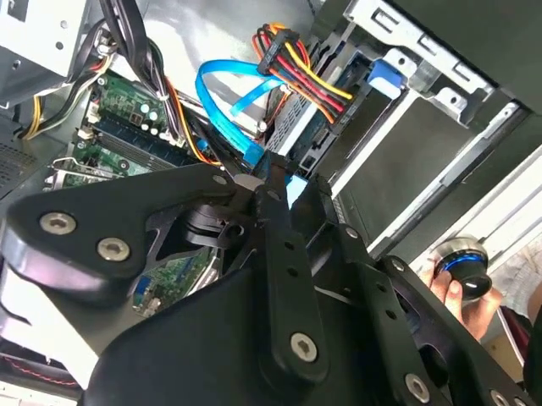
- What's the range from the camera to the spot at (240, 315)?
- 7.2 centimetres
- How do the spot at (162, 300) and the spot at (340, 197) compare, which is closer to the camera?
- The spot at (340, 197)
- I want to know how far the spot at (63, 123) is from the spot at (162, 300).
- 24.3 centimetres
